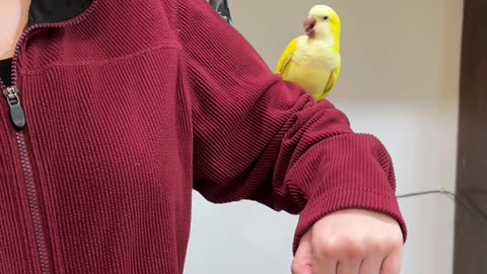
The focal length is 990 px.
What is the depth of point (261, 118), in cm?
122.7
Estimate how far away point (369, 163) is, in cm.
110.7
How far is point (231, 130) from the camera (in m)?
1.22
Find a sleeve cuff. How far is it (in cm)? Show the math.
Pixel: (346, 203)
Opposite edges: (299, 215), (397, 201)
Apparent size = √((397 − 299)² + (215 − 201)²) = 99 px
Real size ≈ 10.5 cm
Distance = focal length × real size ÷ apparent size = 990 × 10.5 ÷ 99 = 105.0 cm
